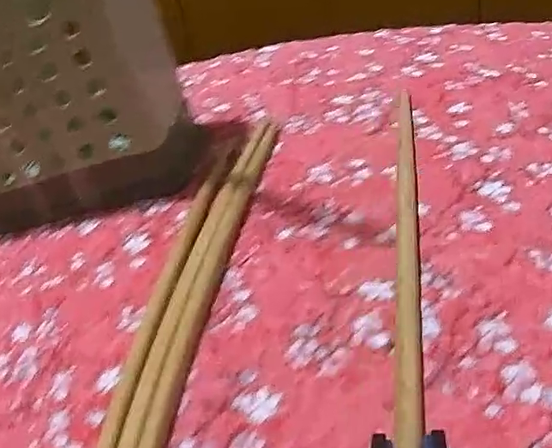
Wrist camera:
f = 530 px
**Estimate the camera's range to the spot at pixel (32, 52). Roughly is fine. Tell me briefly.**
Roughly 196 millimeters.

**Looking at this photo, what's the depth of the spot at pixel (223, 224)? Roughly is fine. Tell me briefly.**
Looks like 204 millimeters.

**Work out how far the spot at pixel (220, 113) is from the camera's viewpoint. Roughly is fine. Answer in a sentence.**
The camera is 287 millimeters from the spot at pixel (220, 113).

